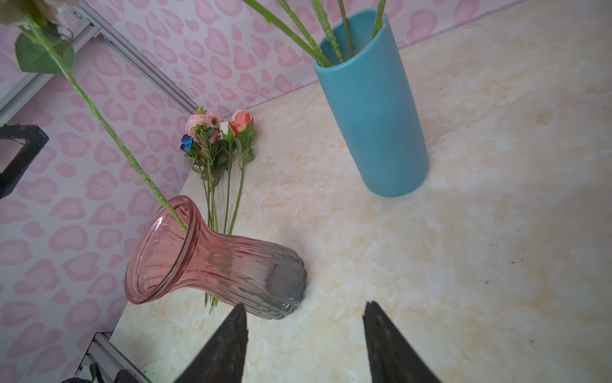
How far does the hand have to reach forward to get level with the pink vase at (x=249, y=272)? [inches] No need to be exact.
It's 5 inches.
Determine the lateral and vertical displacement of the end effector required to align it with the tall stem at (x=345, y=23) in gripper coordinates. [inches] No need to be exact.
The sideways and vertical offset from the gripper's axis to the tall stem at (x=345, y=23) is 2 inches right and 5 inches up.
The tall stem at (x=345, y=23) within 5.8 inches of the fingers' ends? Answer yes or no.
no
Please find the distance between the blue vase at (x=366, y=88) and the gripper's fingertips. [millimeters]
About 177 millimeters straight-line.
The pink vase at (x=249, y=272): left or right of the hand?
I'm going with left.
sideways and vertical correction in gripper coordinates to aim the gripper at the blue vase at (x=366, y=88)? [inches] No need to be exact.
It's 2 inches right and 3 inches up in the gripper's frame.
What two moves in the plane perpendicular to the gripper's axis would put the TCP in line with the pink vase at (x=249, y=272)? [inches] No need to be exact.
Aligning the claw with the pink vase at (x=249, y=272) in the gripper's own frame takes 3 inches left and 5 inches down.
